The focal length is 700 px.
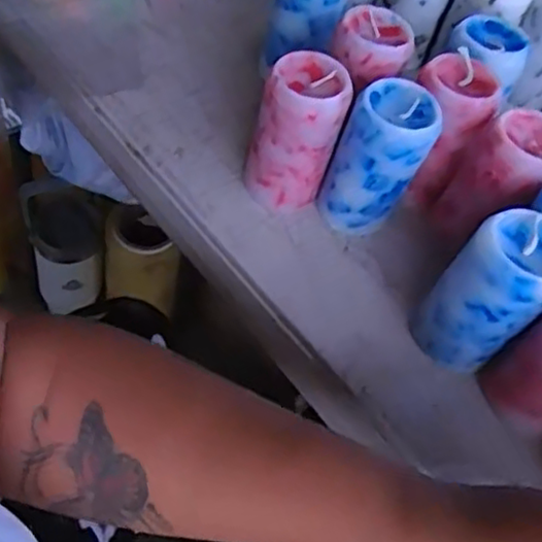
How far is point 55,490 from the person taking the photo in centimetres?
30.8

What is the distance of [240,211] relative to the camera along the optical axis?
1.513ft

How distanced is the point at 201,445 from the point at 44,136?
0.623 meters

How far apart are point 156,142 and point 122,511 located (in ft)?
0.855

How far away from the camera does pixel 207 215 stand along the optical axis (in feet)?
1.486

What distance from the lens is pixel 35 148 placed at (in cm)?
83.8

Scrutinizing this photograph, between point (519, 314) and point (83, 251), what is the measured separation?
2.388ft

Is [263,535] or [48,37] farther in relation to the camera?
[48,37]

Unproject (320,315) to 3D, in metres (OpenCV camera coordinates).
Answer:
(0.029, 0.026, 0.433)

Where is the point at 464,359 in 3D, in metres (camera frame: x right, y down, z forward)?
(0.108, 0.049, 0.418)

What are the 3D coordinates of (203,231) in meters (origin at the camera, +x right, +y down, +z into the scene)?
(-0.045, -0.026, 0.449)

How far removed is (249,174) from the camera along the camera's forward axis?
0.462 meters

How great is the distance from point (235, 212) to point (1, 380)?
0.204 metres

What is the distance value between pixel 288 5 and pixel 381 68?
0.092 meters

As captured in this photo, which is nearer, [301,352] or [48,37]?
[301,352]

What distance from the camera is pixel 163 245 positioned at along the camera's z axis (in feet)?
3.130

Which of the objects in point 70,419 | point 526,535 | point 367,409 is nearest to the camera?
point 526,535

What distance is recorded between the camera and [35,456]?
12.04 inches

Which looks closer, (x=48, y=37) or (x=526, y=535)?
(x=526, y=535)

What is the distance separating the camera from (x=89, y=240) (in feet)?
3.203

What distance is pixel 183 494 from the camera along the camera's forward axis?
30.6 cm

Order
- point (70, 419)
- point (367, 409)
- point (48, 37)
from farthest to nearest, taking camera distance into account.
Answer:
1. point (48, 37)
2. point (367, 409)
3. point (70, 419)

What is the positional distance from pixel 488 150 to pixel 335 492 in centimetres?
22.2
